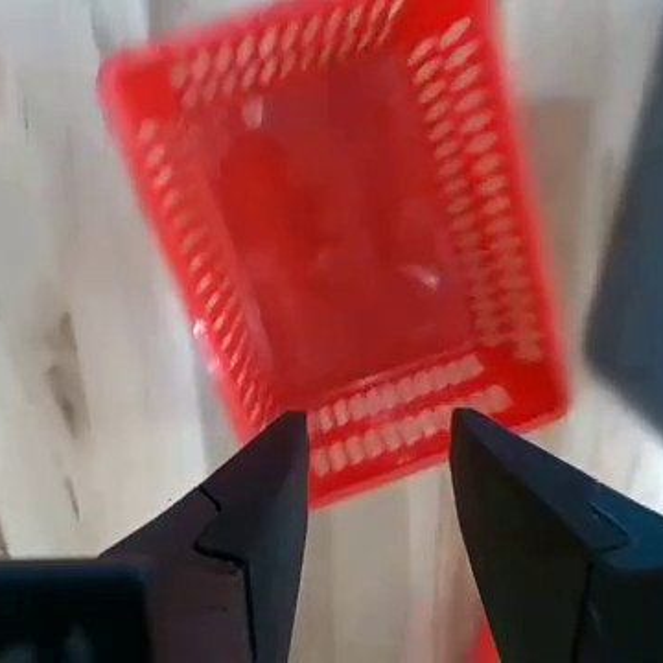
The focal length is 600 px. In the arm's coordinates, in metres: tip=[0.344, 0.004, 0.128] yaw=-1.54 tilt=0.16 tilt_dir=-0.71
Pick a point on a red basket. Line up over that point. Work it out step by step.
Red basket: pixel (315, 127)
Going straight down, the gripper lands at: (315, 296)
Gap right in the picture ≈ 0.000 m
Gap up in the picture ≈ 0.065 m
Picture right, in the arm's axes = (cos(yaw), sin(yaw)) = (cos(-1.54), sin(-1.54)) = (0.031, -1.000)
Picture up, in the arm's axes = (-sin(yaw), cos(yaw)) = (1.000, 0.031)
Move = gap right × picture right + gap up × picture up = 0.000 × (0.031, -1.000) + 0.065 × (1.000, 0.031) = (0.065, 0.002) m
New position = tip + move = (0.344, 0.004) + (0.065, 0.002) = (0.409, 0.006) m
Distance to move = √(0.065² + 0.002²) = 0.065 m
Lined up to begin with (within 0.02 m)? 0.065 ≥ 0.02, so no
